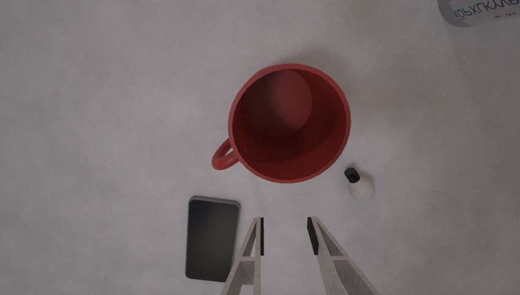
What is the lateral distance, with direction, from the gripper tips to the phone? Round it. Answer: Left: 3 in
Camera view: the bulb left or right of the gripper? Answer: Right
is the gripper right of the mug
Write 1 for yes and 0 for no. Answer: 0
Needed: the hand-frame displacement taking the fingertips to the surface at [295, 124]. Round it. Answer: Right: 1 in, up: 0 in, forward: 7 in
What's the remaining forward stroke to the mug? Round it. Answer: 7 in
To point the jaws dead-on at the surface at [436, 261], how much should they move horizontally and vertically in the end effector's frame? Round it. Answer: Right: 10 in, down: 8 in
